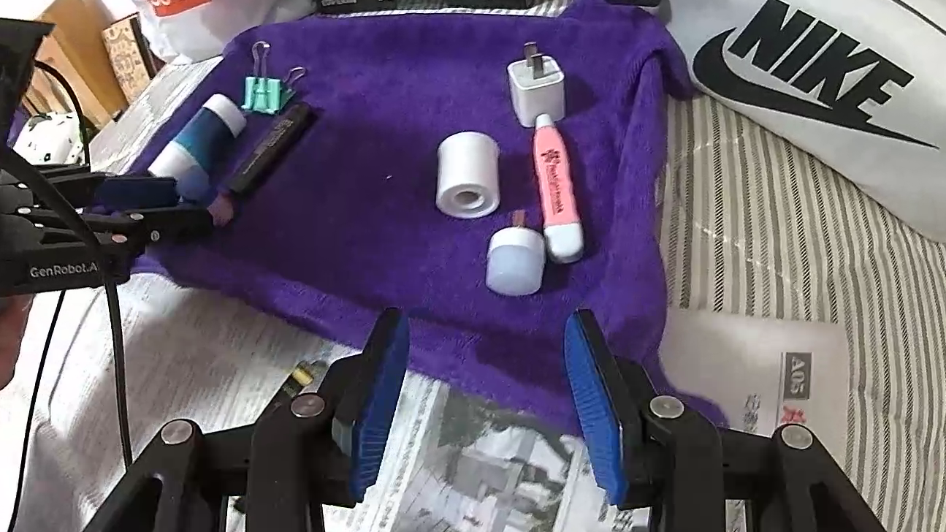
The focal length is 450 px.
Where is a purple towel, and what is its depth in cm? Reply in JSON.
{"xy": [345, 234], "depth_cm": 22.4}
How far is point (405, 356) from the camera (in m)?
0.112
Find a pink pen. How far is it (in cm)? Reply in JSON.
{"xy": [560, 218], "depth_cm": 19.6}
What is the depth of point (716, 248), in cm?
19.3
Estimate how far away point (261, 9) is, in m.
0.365
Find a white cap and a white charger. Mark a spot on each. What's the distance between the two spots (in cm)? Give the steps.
White cap: pixel (516, 258), depth ≈ 17.8 cm
White charger: pixel (536, 77), depth ≈ 23.3 cm
Difference across the image ≈ 9.1 cm
Depth difference = 23.3 - 17.8 = 5.5 cm
Distance = √(difference across the image² + depth difference²) = √(9.1² + 5.5²) = 10.6 cm
